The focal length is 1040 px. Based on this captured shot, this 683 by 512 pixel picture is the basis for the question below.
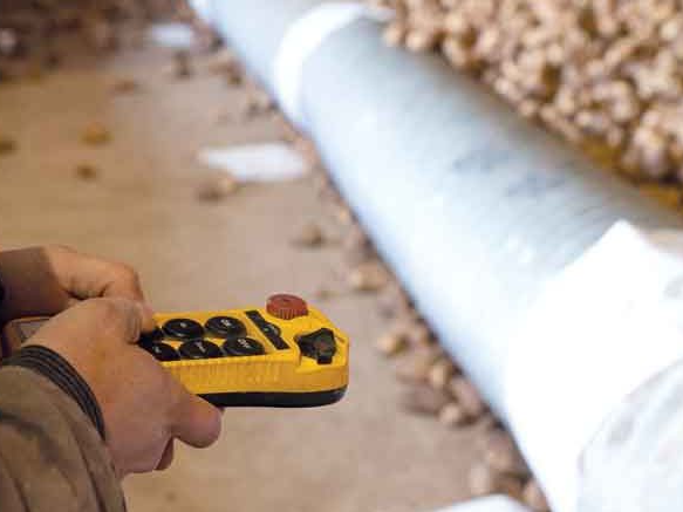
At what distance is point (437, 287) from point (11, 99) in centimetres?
148

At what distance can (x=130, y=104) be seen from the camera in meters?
2.49

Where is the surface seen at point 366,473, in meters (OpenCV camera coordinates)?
(0.03, 0.29, 1.37)

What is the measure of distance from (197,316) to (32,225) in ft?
3.97

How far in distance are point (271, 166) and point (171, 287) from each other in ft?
1.90

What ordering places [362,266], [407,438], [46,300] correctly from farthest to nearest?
[362,266]
[407,438]
[46,300]

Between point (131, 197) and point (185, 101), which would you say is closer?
point (131, 197)

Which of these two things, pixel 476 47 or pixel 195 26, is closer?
pixel 476 47

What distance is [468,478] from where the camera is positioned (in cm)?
137

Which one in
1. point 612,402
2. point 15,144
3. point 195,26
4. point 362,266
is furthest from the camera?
point 195,26

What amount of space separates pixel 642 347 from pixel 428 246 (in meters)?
0.47

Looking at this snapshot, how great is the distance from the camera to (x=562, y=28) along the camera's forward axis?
1965 millimetres

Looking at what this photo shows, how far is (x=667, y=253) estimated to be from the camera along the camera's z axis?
3.66 feet

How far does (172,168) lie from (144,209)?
20 cm

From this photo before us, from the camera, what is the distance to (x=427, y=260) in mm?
1447

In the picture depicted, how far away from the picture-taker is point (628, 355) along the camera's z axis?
1.03m

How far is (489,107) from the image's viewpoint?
1598mm

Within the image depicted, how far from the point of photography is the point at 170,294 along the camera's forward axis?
1.70m

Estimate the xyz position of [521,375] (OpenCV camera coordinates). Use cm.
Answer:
(20, 13, 118)

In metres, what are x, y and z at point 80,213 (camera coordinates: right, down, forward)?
(-0.49, -0.08, 1.97)

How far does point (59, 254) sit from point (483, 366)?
24.7 inches

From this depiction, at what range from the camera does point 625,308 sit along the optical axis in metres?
1.07

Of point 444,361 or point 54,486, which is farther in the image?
point 444,361
